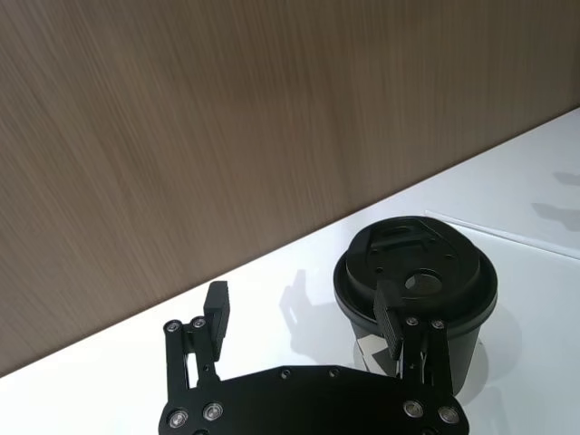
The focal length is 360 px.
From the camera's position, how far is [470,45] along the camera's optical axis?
17.26 inches

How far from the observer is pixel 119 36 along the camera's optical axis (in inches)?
11.12

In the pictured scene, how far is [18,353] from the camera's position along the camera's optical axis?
1.120 feet

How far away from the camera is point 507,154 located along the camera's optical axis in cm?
49.7

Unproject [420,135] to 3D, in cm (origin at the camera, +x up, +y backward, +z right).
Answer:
(10.9, -46.1, 17.1)

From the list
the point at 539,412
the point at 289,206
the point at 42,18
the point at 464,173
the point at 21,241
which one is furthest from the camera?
the point at 464,173

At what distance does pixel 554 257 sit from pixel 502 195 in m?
0.119

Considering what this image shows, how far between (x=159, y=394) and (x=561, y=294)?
330 millimetres

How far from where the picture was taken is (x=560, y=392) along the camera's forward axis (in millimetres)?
211

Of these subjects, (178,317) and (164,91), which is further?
(178,317)

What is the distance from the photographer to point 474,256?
181mm

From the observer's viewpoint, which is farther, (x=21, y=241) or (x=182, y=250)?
(x=182, y=250)

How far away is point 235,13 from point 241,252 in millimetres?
241

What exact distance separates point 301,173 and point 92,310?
10.28 inches

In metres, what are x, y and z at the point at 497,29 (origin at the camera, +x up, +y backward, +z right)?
(0.241, -0.447, 0.264)

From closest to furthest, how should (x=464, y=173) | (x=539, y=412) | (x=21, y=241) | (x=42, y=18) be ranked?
(x=539, y=412), (x=42, y=18), (x=21, y=241), (x=464, y=173)

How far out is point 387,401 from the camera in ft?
0.327

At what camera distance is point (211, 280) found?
402mm

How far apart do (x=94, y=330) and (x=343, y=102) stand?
35.8cm

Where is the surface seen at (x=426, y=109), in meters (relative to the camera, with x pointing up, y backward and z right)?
(0.139, -0.447, 0.173)

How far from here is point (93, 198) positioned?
0.319m

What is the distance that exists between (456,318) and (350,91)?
285 millimetres

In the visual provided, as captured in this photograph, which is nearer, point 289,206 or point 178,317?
point 178,317
